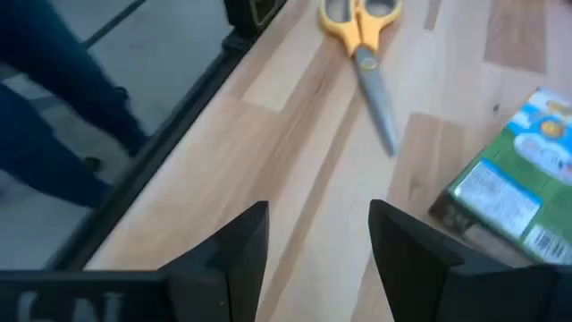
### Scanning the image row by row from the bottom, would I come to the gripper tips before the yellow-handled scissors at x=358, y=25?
yes

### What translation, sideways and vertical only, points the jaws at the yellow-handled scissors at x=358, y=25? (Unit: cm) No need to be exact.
6 to the right and 8 up

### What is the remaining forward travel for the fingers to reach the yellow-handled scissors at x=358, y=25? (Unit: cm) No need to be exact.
19

